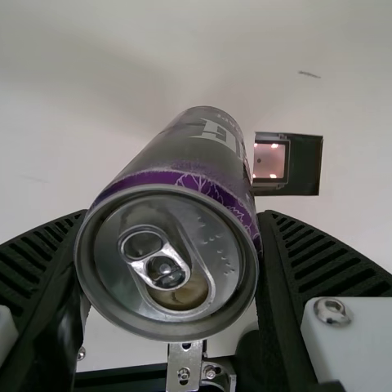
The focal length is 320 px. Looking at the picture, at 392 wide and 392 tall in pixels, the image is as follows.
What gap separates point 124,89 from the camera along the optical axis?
0.880 ft

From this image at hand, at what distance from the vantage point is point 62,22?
25.2 cm

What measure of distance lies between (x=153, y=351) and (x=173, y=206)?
0.262 meters

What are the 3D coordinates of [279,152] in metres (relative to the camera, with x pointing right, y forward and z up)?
(0.079, 0.301, 0.041)

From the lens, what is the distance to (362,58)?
0.303 meters

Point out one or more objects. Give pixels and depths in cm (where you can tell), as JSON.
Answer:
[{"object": "can", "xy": [168, 253], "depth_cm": 8.9}, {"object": "scanner window", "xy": [272, 162]}]

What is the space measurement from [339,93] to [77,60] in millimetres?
241

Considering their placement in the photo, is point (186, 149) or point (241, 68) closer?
point (186, 149)

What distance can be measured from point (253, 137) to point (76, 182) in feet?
0.531

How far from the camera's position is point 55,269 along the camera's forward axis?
0.090m

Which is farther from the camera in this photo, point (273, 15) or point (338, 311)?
point (273, 15)

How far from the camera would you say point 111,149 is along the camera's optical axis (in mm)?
273

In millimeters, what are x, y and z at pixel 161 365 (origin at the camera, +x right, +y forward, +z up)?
(-34, 310, -164)

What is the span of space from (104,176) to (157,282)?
19.9 centimetres

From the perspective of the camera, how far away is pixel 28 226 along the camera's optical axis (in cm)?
27.0

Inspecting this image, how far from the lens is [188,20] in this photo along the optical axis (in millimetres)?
269

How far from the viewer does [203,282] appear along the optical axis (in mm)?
98

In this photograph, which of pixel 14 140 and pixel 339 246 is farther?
pixel 14 140
